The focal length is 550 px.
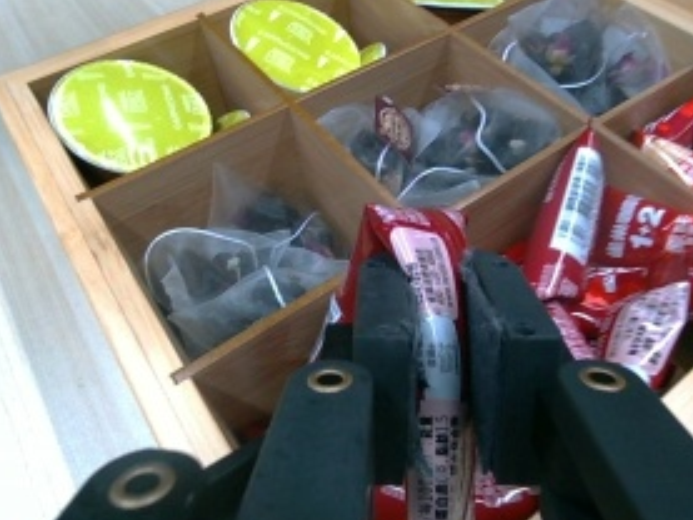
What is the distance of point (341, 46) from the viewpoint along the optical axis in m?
0.227

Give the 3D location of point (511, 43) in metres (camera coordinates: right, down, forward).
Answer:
(0.061, -0.080, 0.195)

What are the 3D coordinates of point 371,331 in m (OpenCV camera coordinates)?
(0.003, 0.009, 0.073)

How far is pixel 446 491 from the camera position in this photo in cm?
8.2

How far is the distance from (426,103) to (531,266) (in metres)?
0.090

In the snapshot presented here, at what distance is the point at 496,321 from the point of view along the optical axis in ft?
0.243

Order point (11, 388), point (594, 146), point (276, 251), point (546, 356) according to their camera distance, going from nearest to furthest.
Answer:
point (546, 356) < point (594, 146) < point (276, 251) < point (11, 388)

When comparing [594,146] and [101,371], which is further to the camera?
[101,371]

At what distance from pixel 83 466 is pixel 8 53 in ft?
0.920

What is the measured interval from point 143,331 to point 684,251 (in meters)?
0.142

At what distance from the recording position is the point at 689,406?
11.0 cm

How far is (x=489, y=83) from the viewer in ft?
0.628

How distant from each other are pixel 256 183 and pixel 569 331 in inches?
4.48

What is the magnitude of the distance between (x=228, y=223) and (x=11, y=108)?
84mm

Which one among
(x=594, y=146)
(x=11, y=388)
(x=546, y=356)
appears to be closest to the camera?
(x=546, y=356)

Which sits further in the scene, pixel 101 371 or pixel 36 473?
pixel 101 371

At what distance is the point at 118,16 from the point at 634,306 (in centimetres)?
36.8

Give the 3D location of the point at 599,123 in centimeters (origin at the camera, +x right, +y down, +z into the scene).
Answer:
(7.9, -4.3, 16.4)

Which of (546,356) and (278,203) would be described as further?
(278,203)

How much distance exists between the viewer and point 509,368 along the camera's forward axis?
70 millimetres

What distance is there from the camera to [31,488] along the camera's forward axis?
18.9 cm

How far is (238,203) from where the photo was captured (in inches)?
7.25

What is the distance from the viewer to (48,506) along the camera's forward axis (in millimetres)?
185
